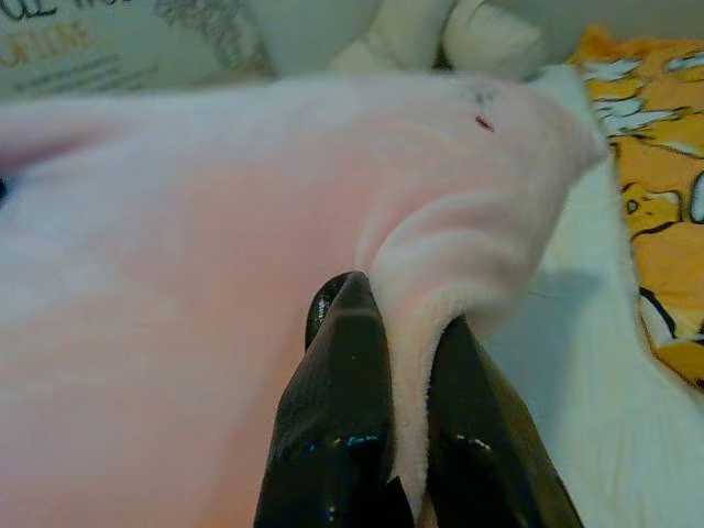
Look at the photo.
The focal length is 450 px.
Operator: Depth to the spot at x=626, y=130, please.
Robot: 646 mm
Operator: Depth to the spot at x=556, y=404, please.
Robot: 291 mm
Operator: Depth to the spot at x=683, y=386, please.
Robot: 289 mm
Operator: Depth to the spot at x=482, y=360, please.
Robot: 66 mm
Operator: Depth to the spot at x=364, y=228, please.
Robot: 120 mm
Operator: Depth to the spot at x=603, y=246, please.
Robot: 427 mm
